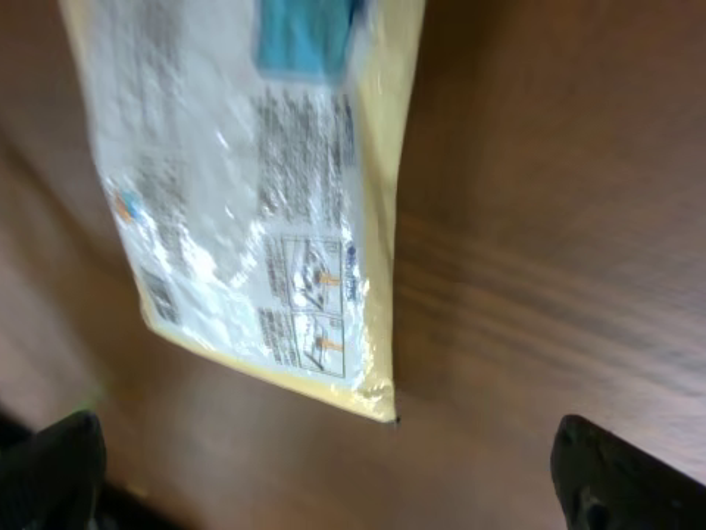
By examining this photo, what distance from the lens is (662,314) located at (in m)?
0.162

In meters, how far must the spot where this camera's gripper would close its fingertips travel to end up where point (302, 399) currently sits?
0.169

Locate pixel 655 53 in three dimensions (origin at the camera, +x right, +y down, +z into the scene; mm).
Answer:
(81, -57, 131)

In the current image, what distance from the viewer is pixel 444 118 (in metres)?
0.161

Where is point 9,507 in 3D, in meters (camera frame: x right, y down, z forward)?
(-0.049, 0.035, 0.065)

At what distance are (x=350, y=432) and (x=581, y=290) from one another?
14.1 cm

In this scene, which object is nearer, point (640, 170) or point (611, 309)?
point (640, 170)

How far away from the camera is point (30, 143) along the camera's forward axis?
25.3cm

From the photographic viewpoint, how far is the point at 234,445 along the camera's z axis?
30.8cm

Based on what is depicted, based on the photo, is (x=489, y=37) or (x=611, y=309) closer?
(x=489, y=37)

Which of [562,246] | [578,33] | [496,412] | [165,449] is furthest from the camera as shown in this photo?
[165,449]

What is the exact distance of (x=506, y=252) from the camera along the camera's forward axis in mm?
174

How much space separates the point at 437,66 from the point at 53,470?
5.76 inches

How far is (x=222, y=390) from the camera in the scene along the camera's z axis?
0.933 ft

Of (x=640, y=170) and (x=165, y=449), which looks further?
(x=165, y=449)

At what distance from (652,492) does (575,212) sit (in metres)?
0.106

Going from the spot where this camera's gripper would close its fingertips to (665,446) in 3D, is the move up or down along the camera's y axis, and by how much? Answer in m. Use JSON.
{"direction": "down", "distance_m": 0.034}

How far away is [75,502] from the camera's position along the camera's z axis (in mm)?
82

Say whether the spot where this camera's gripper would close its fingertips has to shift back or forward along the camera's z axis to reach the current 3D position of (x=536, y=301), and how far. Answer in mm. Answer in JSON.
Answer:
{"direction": "forward", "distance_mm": 83}

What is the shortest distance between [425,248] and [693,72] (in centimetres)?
9.5

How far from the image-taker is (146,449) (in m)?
0.365

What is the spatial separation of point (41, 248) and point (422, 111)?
26.3 centimetres

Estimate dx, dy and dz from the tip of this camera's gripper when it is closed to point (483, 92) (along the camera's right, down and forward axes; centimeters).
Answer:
(4.6, -8.9, 5.7)

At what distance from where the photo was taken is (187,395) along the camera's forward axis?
11.95 inches

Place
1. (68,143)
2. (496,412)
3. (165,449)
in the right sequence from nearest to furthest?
(496,412), (68,143), (165,449)

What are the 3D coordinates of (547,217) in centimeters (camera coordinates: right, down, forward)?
(6.5, -1.6, 16.2)

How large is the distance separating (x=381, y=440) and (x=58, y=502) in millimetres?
188
